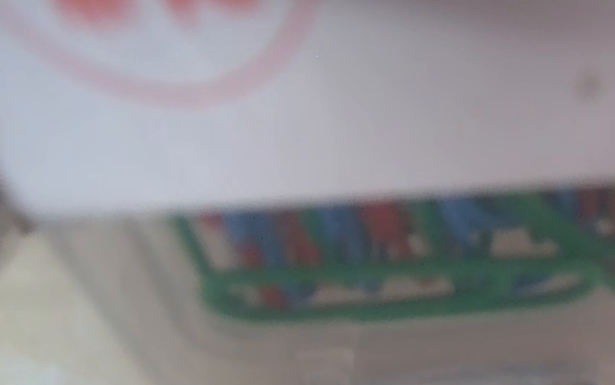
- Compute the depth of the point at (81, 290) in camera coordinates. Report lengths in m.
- 0.069 m
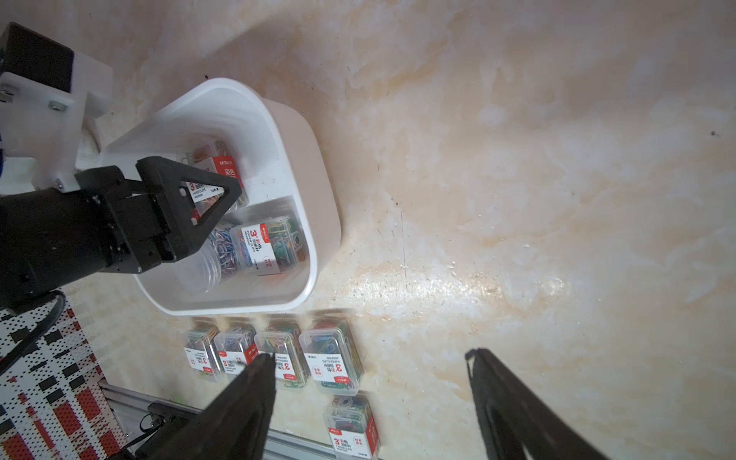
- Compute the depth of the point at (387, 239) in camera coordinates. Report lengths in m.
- 0.232 m
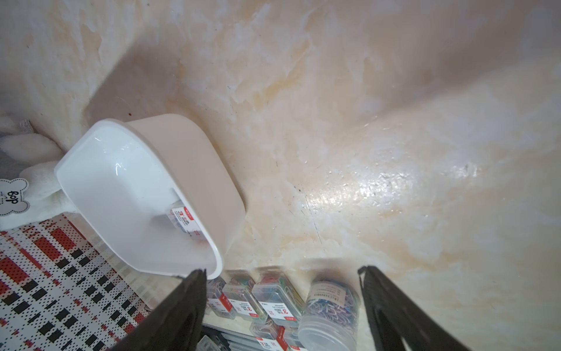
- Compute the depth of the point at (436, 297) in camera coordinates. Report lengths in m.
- 0.183 m
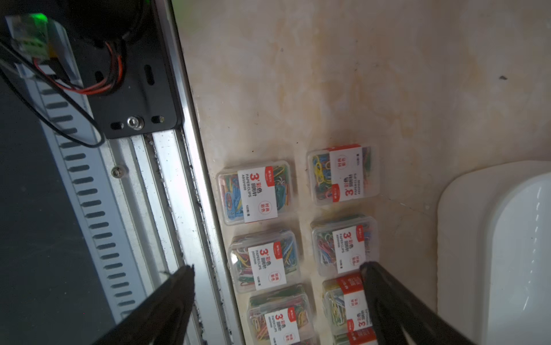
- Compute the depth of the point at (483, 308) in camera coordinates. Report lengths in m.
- 0.188 m
